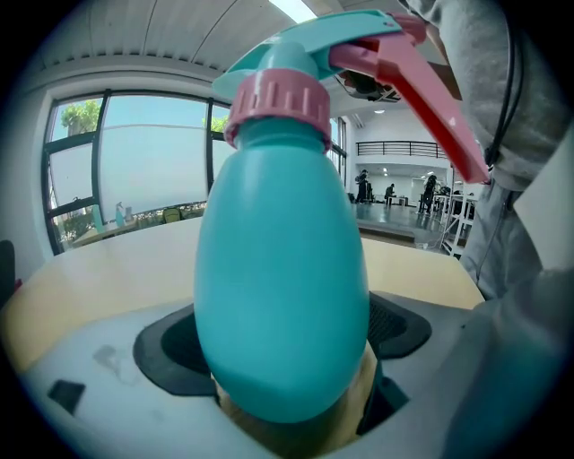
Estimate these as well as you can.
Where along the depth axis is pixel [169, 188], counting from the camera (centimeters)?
It's roughly 159.4 cm from the lens.
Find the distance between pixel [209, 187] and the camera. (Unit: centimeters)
About 203.2 cm.
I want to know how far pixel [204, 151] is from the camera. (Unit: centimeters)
Approximately 184.9 cm.
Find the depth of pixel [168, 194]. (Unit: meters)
It's 1.591 m away.
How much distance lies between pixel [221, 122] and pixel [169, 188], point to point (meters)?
Close to 1.448 m.
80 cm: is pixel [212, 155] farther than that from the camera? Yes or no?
Yes.
